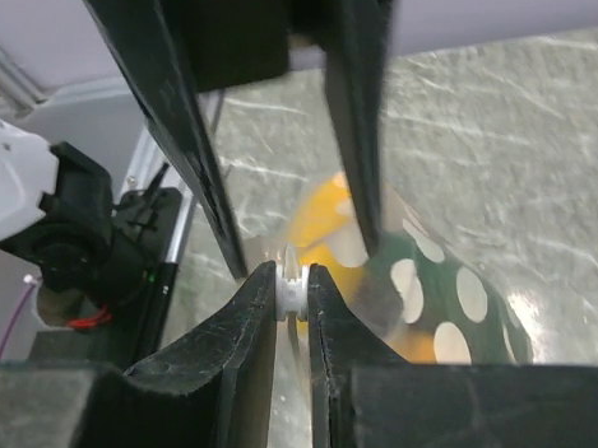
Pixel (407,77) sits 0.507 m from the camera.
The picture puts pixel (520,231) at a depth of 0.389 m.
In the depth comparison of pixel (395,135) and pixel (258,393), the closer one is pixel (258,393).
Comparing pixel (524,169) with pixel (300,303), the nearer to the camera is pixel (300,303).
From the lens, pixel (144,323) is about 0.441 m away.
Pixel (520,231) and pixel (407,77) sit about 0.206 m from each other.
